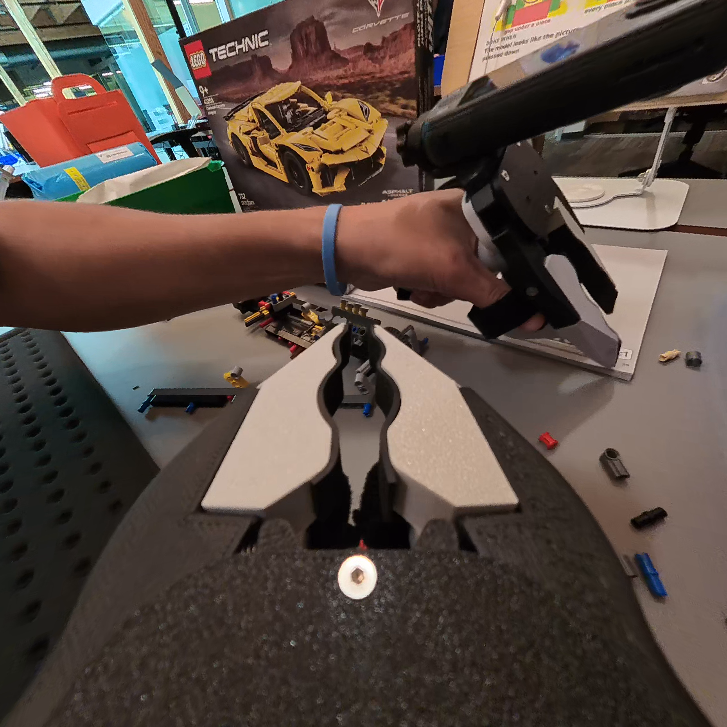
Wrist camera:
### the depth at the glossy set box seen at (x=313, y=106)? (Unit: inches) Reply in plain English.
The depth is 17.8 inches.

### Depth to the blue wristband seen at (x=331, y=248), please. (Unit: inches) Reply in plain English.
Estimated at 7.7 inches.

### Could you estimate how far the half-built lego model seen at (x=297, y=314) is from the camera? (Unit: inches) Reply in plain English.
It's roughly 13.6 inches from the lens.

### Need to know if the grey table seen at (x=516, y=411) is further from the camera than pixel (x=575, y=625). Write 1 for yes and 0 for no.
1

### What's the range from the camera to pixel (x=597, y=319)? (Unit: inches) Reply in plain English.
The depth is 7.6 inches.

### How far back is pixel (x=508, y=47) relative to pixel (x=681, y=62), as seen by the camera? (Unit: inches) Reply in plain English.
The gap is 9.2 inches.

